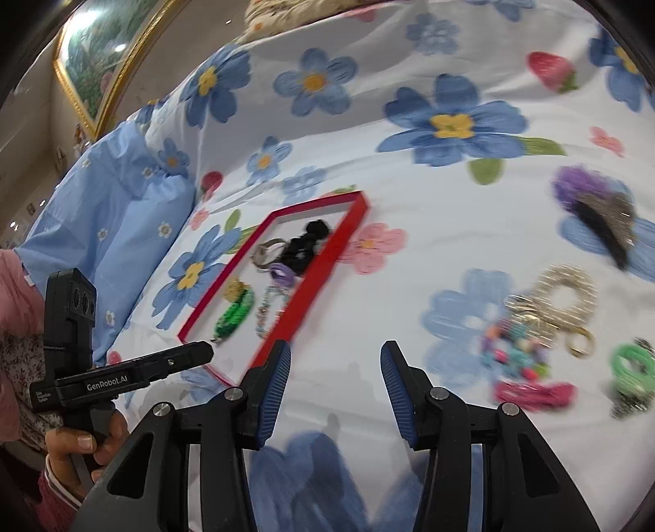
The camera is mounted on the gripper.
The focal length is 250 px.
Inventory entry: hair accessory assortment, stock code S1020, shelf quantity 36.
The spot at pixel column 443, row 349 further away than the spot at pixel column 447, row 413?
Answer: yep
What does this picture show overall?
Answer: A gripper's two fingers reach over a floral sheet with a shallow red-rimmed box and scattered hair ties and bracelet-like accessories, while a person's hand holds another gripper at the left.
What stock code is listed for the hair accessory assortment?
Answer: The listed stock code is S1020.
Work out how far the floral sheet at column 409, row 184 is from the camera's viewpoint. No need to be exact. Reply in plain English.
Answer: The range from the camera to the floral sheet at column 409, row 184 is 0.32 meters.
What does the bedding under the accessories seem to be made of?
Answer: It seems to be made of woven fabric, possibly cotton.
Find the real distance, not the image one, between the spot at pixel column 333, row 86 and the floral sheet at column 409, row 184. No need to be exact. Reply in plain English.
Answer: The vector from the spot at pixel column 333, row 86 to the floral sheet at column 409, row 184 has a length of 0.30 meters.
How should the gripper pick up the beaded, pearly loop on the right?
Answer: Close on it gently and lift slowly so the beads don't snag or get strained.
